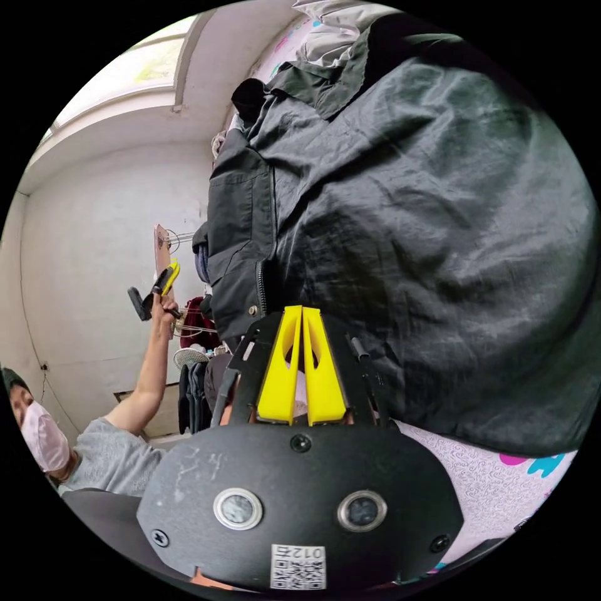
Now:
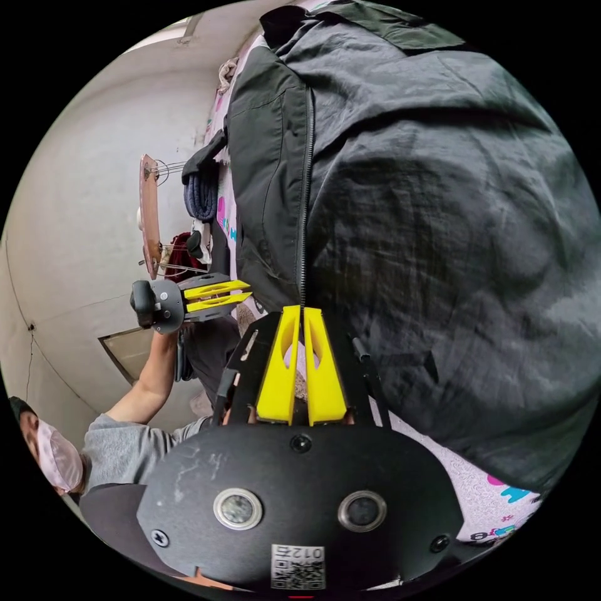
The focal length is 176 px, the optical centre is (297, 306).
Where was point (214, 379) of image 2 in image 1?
hidden
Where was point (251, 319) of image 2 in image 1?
hidden
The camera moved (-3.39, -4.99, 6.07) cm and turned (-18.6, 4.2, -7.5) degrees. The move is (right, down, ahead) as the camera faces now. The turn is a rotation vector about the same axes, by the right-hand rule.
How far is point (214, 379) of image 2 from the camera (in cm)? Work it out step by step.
Match in image 1: hidden, so can't triangulate
Depth ~ 42.3 cm
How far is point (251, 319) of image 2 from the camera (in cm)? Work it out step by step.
Match in image 1: hidden, so can't triangulate
Depth ~ 45.6 cm
